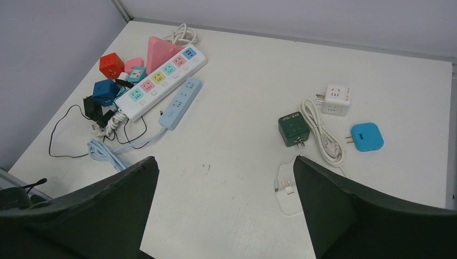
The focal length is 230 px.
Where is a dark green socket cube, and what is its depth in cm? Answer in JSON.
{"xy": [294, 129], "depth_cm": 52.3}
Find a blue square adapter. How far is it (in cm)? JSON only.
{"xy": [365, 133], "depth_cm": 52.6}
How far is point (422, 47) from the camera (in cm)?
58.9
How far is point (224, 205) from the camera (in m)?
0.532
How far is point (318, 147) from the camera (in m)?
0.541
